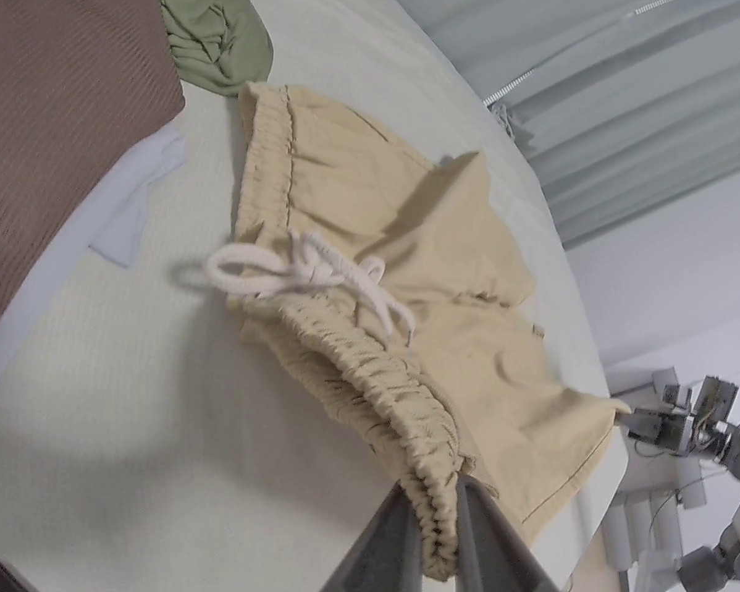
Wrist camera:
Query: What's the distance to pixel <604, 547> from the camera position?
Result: Maybe 150.2 cm.
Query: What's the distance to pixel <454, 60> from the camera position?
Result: Maybe 104.5 cm.
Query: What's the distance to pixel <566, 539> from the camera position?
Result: Maybe 30.3 cm.
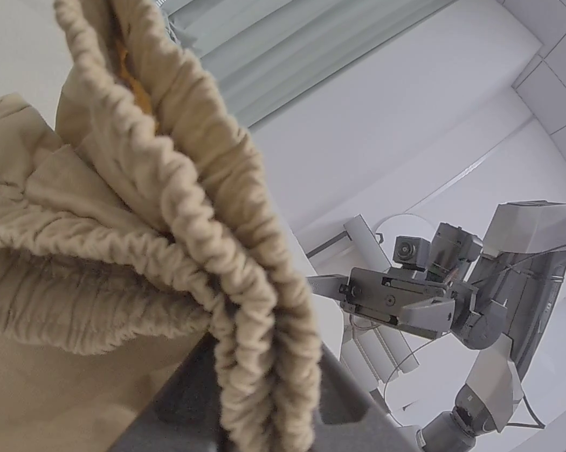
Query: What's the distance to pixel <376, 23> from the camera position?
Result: Maybe 163.8 cm.
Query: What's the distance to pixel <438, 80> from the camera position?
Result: Maybe 187.4 cm.
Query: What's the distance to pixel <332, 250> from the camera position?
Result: Maybe 263.1 cm.
